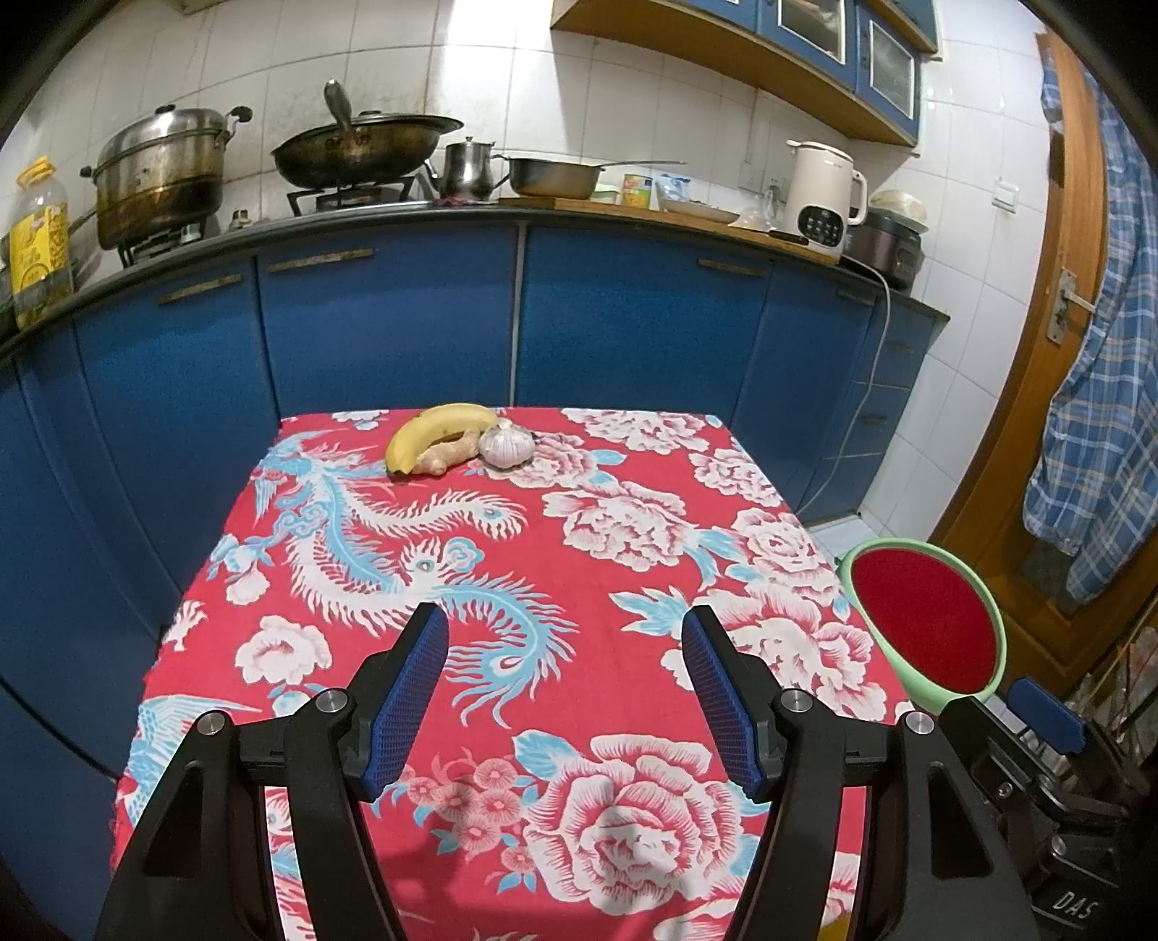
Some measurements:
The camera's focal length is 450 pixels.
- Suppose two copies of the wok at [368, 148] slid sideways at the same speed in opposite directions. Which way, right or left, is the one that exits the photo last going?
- Right
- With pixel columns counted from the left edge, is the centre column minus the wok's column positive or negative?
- Positive
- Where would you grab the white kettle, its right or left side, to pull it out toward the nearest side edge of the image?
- Right
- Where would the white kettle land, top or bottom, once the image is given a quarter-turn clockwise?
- Bottom
